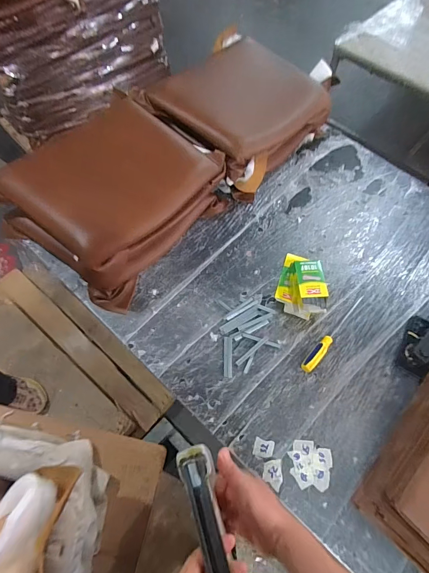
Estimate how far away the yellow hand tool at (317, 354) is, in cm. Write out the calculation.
Opposite edges: (331, 336), (304, 372)
Actual span parallel to the image plane ≈ 11.5 cm
Span in pixels = √((331 − 304)² + (372 − 336)²) = 45 px
Focal length ≈ 340 px
Depth = focal length × actual span / span in pixels = 340 × 11.5 / 45 = 86.9 cm
